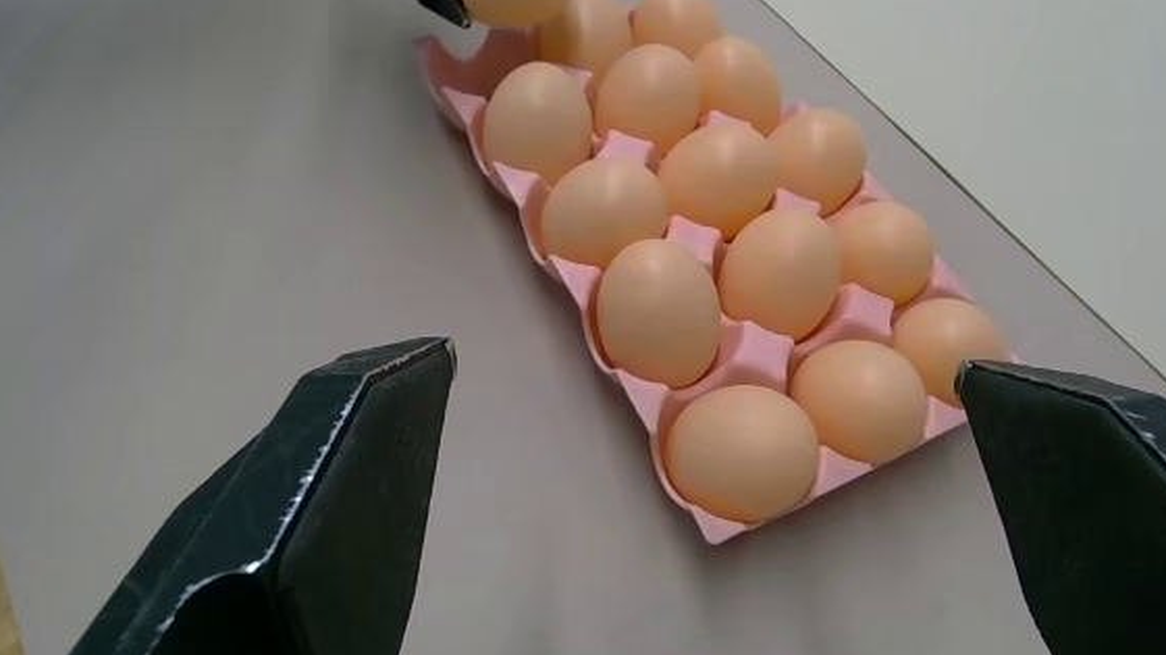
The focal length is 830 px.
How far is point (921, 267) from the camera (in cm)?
28.6
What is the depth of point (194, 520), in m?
0.06
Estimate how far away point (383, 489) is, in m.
0.07
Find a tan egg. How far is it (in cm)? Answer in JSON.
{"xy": [740, 446], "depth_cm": 22.6}
